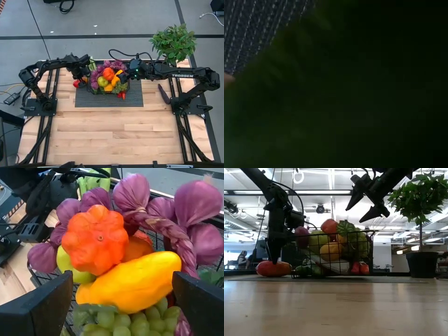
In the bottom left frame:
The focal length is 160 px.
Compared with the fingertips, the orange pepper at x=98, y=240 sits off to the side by 0.022 m to the left.
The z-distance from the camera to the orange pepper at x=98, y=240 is 0.154 m.
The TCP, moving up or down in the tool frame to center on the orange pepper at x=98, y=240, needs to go 0.011 m up.
